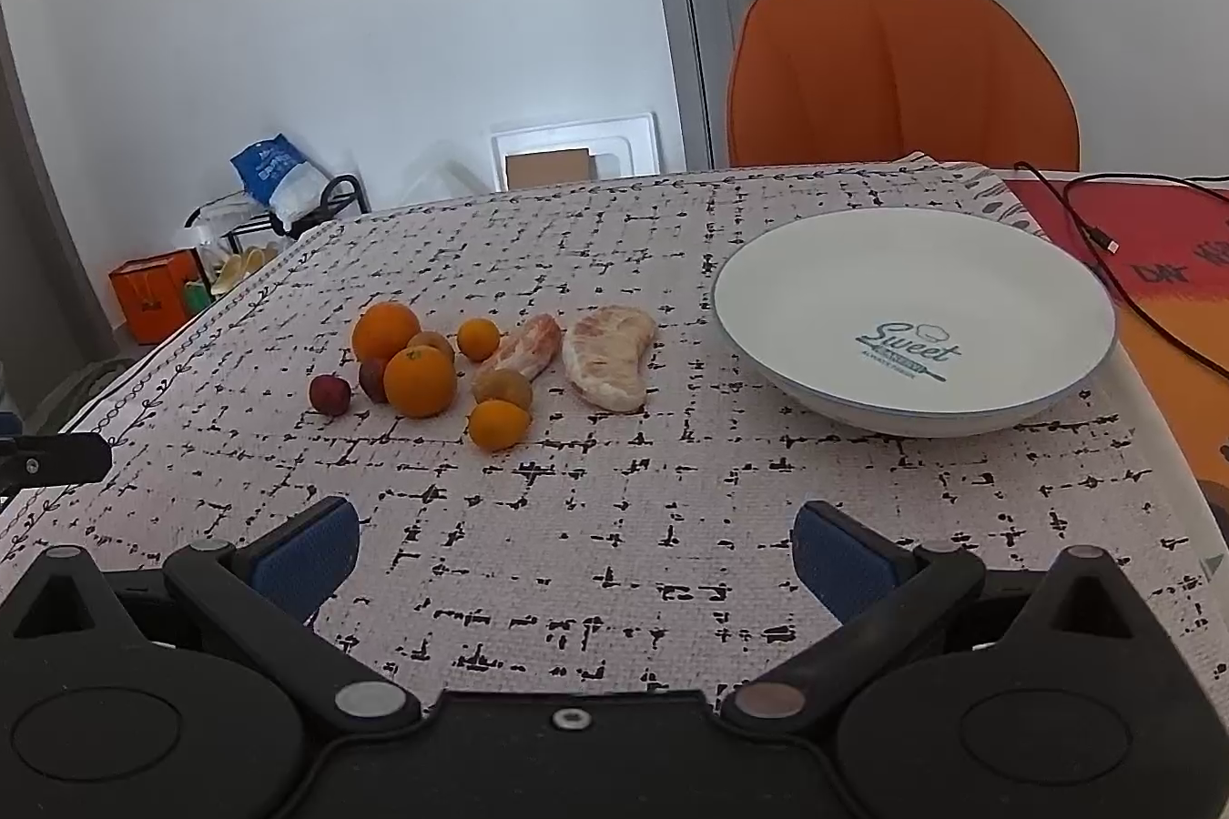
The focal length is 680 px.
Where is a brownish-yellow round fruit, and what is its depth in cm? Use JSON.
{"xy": [499, 383], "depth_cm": 32.4}
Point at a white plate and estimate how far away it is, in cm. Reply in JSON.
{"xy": [898, 321], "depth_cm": 33.2}
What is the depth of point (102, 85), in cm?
199.8
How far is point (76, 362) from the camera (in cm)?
232.0
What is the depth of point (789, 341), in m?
0.331
